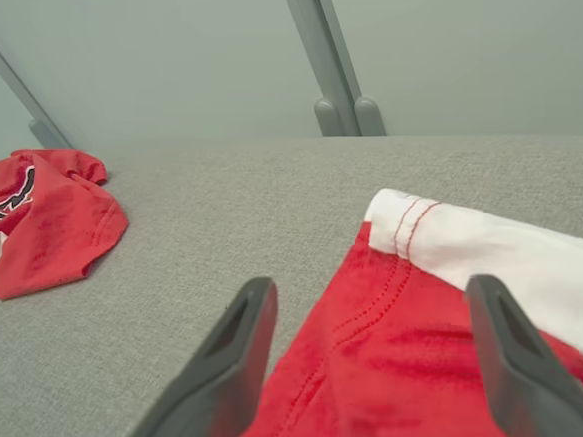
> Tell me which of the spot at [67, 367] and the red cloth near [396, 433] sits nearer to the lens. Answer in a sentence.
The red cloth near [396, 433] is nearer the lens.
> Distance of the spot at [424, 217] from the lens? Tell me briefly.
About 154 mm.
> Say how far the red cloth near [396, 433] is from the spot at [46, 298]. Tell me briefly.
Somewhere around 291 mm.
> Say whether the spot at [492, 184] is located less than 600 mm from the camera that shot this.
yes
